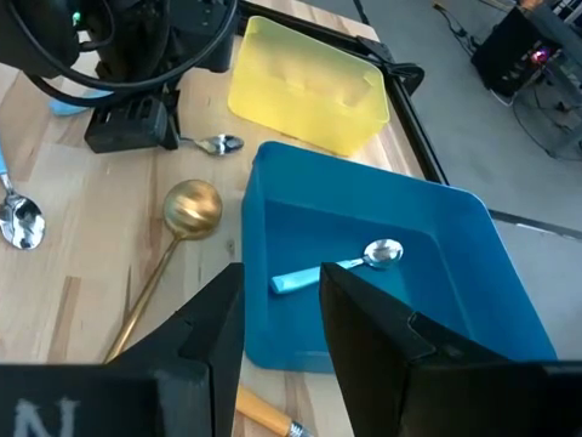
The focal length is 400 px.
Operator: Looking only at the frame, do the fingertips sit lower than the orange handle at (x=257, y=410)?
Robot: no
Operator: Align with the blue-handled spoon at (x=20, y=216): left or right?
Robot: left
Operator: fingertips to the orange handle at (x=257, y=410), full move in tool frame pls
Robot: left 8 mm, down 164 mm and forward 108 mm
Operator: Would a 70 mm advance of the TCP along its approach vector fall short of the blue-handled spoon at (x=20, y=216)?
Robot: yes
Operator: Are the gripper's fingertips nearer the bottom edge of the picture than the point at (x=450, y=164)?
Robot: yes
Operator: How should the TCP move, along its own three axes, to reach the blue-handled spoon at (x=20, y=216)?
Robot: left 186 mm, down 50 mm and forward 177 mm
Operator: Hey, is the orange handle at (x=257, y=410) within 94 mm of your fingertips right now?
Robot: no
